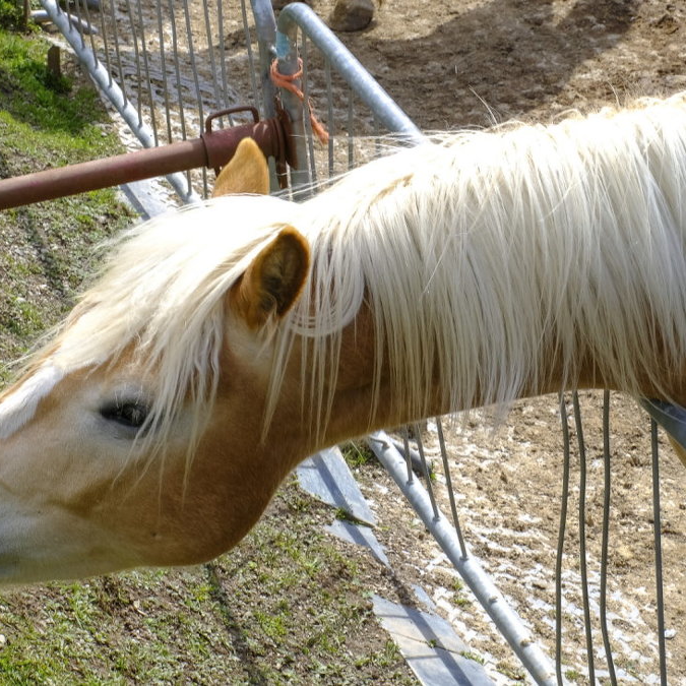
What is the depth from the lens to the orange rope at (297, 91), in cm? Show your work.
Edges: (297, 60), (327, 143)
True size across the view ≈ 30.9 cm
Size in pixels = sqrt((327 - 297)^2 + (143 - 60)^2) = 88 px
Focal length ≈ 1090 px
Distance from the camera = focal length * true size / size in pixels = 1090 * 30.9 / 88 = 382.7 cm
